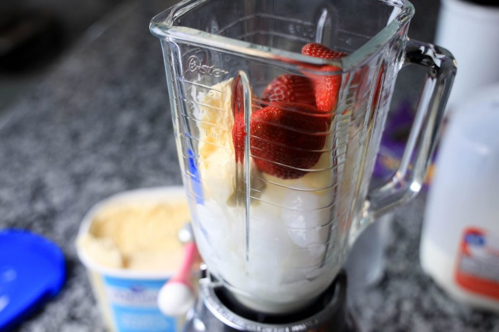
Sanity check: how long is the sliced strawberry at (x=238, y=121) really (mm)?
47 mm
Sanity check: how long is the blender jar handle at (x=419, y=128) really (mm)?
127 mm
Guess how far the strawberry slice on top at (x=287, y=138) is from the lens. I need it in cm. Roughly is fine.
43 cm
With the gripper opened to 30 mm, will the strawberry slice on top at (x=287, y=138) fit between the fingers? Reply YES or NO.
NO
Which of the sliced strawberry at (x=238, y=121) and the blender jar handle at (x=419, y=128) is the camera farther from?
the blender jar handle
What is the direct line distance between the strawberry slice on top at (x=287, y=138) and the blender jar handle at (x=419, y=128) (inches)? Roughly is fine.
5 in
